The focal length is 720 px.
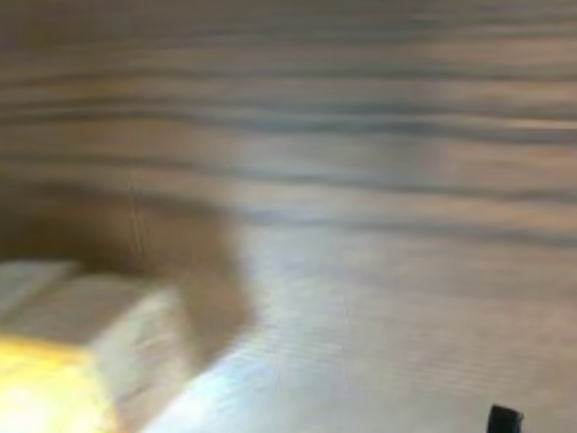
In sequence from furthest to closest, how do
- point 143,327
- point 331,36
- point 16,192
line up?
point 16,192
point 143,327
point 331,36

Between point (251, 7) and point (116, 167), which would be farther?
point (116, 167)

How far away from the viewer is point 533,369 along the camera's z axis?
13.8 cm

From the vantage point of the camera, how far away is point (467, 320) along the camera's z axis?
0.141 metres

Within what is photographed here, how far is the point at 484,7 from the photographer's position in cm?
11.2

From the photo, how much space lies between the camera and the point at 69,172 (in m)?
0.184

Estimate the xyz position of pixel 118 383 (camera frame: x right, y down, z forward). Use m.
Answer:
(-0.038, 0.038, 0.174)

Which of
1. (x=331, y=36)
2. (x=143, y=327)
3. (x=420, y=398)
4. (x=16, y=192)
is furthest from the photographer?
(x=16, y=192)

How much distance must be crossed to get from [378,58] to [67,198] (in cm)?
9.7

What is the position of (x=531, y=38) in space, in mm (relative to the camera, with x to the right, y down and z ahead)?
(38, -28, 110)

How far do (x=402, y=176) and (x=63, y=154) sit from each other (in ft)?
0.291

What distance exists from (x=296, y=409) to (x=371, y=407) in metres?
0.023

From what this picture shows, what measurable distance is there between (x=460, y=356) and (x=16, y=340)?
100 mm

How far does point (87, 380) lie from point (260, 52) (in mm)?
82

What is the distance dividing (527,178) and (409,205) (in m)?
0.024

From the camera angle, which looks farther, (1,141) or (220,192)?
(1,141)

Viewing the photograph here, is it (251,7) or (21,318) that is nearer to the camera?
(251,7)

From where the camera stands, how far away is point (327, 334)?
0.537ft

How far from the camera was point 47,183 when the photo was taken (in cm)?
19.0

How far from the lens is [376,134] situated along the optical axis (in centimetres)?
13.3

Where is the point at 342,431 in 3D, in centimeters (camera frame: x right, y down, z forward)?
(1.4, 5.3, 17.7)

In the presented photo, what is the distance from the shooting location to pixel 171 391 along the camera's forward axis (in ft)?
0.614

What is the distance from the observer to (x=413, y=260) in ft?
0.464
